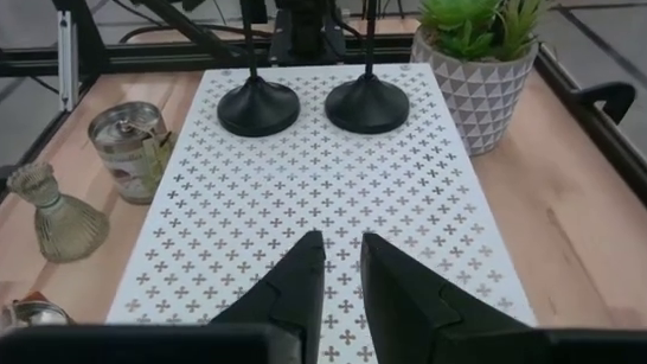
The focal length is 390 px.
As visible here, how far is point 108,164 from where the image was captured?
15.36 inches

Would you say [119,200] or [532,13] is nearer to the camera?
[532,13]

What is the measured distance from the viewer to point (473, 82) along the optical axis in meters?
0.407

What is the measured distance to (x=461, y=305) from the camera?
2.57 inches

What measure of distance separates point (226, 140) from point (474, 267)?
0.633 ft

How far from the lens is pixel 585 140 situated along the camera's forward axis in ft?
1.653

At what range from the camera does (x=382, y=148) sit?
0.284 m

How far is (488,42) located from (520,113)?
0.596 feet

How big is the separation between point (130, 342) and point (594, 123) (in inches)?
23.66

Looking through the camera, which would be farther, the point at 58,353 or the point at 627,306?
the point at 627,306

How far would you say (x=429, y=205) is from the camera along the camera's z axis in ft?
0.803

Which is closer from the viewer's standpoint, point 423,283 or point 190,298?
point 423,283

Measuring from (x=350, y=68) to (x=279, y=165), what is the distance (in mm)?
147

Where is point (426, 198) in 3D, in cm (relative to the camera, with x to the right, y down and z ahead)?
(6.5, 1.1, 25.0)

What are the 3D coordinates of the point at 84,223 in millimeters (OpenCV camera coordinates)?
(-248, 43, 388)

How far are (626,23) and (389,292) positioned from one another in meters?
3.623

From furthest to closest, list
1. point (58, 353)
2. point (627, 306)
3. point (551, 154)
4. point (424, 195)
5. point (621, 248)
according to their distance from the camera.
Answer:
point (551, 154) > point (621, 248) > point (627, 306) > point (424, 195) > point (58, 353)

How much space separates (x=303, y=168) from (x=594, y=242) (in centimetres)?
31.5

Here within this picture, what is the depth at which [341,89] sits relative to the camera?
0.317 m

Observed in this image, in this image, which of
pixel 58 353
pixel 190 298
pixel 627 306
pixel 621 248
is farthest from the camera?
pixel 621 248

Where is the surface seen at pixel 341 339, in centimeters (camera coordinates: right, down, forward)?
(0.9, 7.6, 18.6)

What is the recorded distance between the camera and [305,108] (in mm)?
322

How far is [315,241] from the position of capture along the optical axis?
0.097 m
